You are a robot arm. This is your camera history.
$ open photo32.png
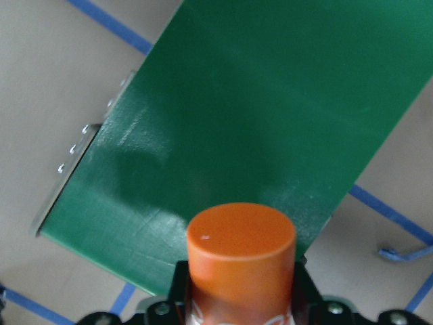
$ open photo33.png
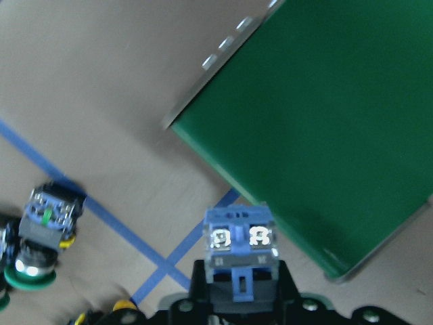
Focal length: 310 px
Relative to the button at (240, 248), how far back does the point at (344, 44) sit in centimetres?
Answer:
5.3
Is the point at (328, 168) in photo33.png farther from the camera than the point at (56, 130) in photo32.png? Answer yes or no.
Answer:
No
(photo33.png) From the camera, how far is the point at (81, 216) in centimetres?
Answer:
26.9
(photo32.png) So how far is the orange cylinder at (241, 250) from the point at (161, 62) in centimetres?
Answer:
11.7
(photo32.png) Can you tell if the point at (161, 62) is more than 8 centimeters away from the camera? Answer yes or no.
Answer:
Yes
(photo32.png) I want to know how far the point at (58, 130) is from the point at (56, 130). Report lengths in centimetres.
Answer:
0.2
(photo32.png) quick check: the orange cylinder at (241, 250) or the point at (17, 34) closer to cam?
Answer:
orange cylinder at (241, 250)
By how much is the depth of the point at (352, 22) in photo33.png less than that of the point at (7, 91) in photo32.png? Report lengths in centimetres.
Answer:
6.9
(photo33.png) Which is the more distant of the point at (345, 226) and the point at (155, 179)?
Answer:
point at (155, 179)
